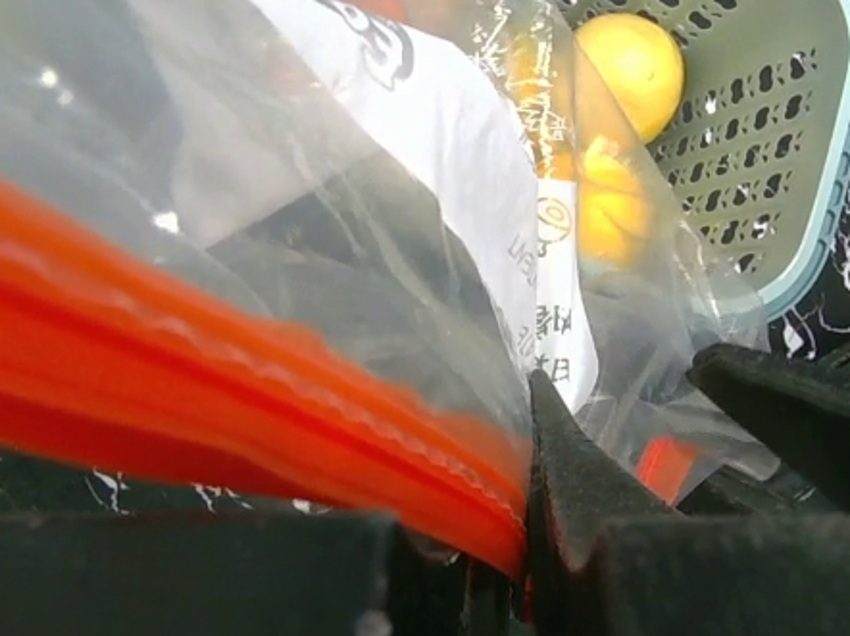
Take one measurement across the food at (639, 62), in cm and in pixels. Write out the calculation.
True span ≈ 6.6 cm
Edges: (608, 13), (674, 115)
Apparent span = √((674 - 608)² + (115 - 13)²) = 121 px
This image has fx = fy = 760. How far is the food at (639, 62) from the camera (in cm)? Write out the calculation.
Depth = focal length × true span / apparent span = 760 × 6.6 / 121 = 41.5 cm
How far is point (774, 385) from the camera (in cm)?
18.6
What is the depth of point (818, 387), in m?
0.181
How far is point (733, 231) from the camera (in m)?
0.376
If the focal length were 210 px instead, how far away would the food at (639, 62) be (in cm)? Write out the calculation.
Depth = focal length × true span / apparent span = 210 × 6.6 / 121 = 11.5 cm
